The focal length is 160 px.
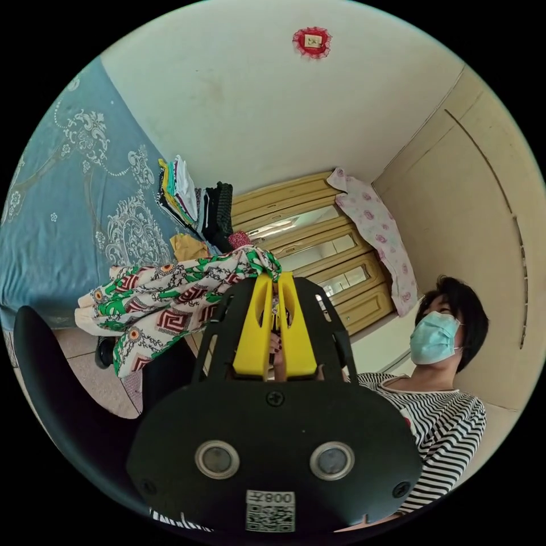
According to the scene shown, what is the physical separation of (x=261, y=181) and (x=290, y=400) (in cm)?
228.8

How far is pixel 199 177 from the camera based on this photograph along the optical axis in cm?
139.7

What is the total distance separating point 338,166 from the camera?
198.7cm

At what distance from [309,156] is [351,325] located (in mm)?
2206

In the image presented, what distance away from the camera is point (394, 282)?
5.590 ft

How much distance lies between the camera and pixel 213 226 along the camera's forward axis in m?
1.36

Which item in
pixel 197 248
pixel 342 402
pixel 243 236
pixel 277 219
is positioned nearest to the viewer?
pixel 342 402

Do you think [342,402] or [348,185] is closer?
[342,402]

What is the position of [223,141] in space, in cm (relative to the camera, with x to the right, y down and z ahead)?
(-47.2, -125.5, 109.7)

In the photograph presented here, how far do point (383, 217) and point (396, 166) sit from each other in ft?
4.35

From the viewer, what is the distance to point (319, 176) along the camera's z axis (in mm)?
2002

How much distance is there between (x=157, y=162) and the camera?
0.83 m

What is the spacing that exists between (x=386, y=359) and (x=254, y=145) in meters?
3.02

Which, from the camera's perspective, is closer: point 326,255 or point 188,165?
point 188,165

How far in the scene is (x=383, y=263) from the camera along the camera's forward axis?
1.81m

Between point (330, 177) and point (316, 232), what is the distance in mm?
926

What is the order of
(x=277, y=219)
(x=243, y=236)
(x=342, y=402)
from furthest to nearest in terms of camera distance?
(x=277, y=219), (x=243, y=236), (x=342, y=402)

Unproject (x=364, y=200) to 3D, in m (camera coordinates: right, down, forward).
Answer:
(1.288, -1.127, 1.946)

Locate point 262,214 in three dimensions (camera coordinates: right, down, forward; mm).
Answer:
(-159, -802, 1901)

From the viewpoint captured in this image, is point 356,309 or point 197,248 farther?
point 356,309

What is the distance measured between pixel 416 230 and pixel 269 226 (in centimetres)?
246.5

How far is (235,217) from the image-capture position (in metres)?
1.88

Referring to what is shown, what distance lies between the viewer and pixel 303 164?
1.78 m
